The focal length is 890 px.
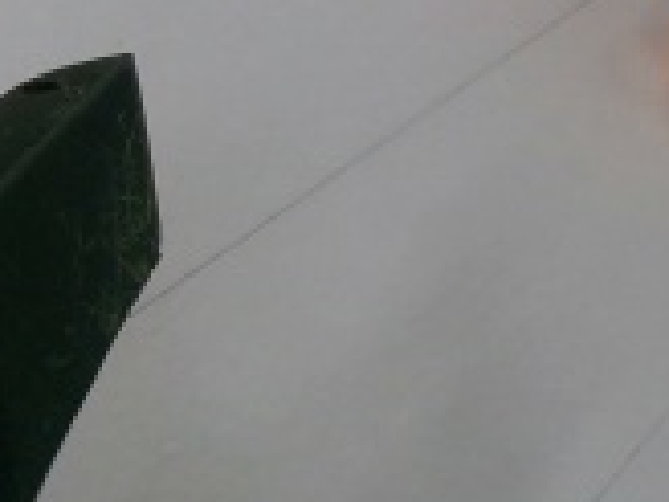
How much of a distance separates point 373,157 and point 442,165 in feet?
0.056

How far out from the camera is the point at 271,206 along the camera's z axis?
0.673 ft

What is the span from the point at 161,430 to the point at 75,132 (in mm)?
99

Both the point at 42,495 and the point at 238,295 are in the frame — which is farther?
the point at 238,295

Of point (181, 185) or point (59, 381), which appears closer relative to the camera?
point (59, 381)

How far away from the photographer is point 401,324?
0.621 feet

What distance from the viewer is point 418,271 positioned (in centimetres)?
19.7

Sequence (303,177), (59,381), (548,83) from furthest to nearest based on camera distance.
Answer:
(548,83) → (303,177) → (59,381)

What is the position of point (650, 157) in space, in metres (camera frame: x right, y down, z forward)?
(0.082, -0.024, 0.219)

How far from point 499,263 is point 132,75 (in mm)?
118

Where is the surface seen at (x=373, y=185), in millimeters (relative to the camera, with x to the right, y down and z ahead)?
(10, -16, 209)

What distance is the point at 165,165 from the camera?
8.28 inches

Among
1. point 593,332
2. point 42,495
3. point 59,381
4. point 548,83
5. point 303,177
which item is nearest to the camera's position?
point 59,381

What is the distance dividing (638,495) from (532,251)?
0.059 m

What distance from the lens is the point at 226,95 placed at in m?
0.223

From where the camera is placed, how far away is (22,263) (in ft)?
0.253

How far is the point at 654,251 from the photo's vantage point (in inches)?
7.96

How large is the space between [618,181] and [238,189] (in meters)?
0.092

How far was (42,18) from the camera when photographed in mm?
236

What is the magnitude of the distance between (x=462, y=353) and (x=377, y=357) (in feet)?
0.059

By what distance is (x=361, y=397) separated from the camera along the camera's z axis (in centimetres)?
17.9

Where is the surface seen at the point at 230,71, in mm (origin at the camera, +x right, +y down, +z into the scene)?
(-26, -46, 228)

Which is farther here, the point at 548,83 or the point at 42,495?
the point at 548,83
